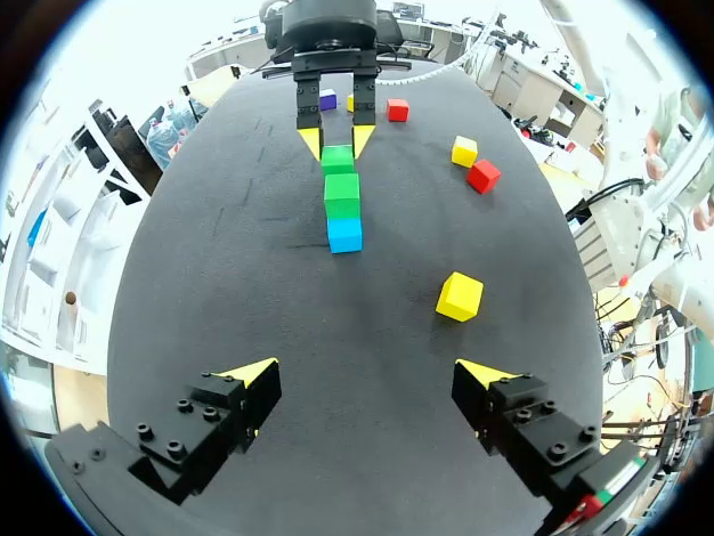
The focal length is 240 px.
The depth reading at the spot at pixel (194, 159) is 32.0 cm.
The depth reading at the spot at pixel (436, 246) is 24.0 cm.
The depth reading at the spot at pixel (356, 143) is 20.7 cm.
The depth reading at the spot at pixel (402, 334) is 20.3 cm.
